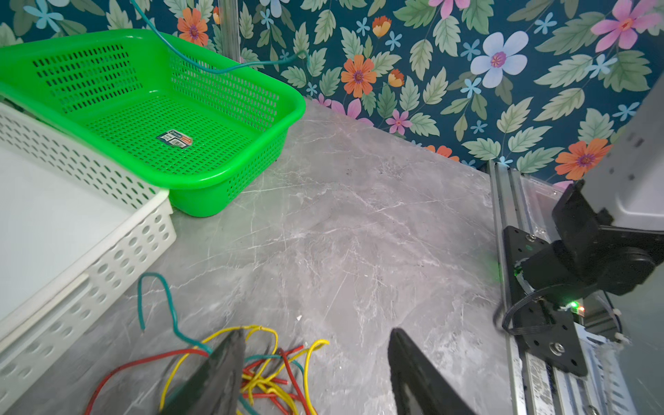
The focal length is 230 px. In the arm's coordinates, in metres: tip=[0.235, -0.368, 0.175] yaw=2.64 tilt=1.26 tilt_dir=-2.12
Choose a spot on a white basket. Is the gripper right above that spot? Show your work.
White basket: pixel (72, 296)
Spot straight below the gripper: (294, 403)
Error right in the picture ≈ -0.184 m
Error up in the picture ≈ 0.052 m
Picture right, in the arm's axes = (cos(yaw), sin(yaw)) = (cos(2.64), sin(2.64)) = (-0.877, 0.481)
Picture up, in the arm's axes = (-sin(yaw), cos(yaw)) = (-0.481, -0.877)
Move = error right × picture right + error up × picture up = -0.184 × (-0.877, 0.481) + 0.052 × (-0.481, -0.877) = (0.136, -0.134) m
New position = tip + move = (0.235, -0.368) + (0.136, -0.134) = (0.371, -0.502) m
Length of the move = √(0.136² + (-0.134)²) = 0.191 m
Lined up (within 0.02 m)? 0.191 ≥ 0.02, so no
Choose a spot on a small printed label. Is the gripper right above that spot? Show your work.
Small printed label: pixel (171, 137)
Spot straight below the gripper: (294, 403)
Error right in the picture ≈ -0.241 m
Error up in the picture ≈ 0.333 m
Picture right, in the arm's axes = (cos(yaw), sin(yaw)) = (cos(2.64), sin(2.64)) = (-0.877, 0.481)
Picture up, in the arm's axes = (-sin(yaw), cos(yaw)) = (-0.481, -0.877)
Move = error right × picture right + error up × picture up = -0.241 × (-0.877, 0.481) + 0.333 × (-0.481, -0.877) = (0.051, -0.408) m
New position = tip + move = (0.235, -0.368) + (0.051, -0.408) = (0.286, -0.776) m
Length of the move = √(0.051² + (-0.408)²) = 0.411 m
Lined up (within 0.02 m)? 0.411 ≥ 0.02, so no
